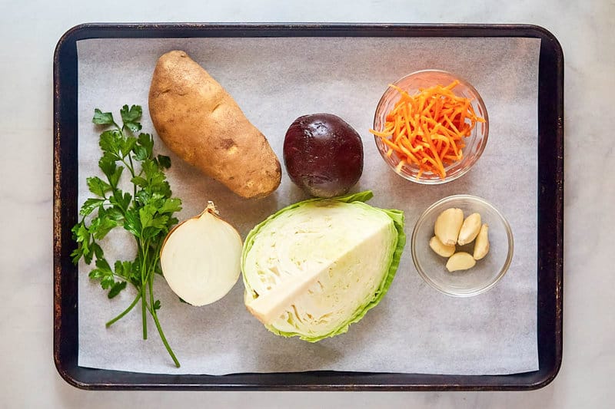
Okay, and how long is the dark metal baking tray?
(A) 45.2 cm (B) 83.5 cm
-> (A)
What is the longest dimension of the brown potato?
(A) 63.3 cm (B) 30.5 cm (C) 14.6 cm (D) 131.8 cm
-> (C)
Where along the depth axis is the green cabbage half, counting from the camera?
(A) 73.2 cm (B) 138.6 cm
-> (A)
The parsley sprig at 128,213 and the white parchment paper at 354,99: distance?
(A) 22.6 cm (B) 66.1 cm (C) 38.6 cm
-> (A)
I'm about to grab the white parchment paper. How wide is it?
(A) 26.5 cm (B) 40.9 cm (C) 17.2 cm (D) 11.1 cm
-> (B)
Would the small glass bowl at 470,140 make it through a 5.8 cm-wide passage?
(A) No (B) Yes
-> (A)
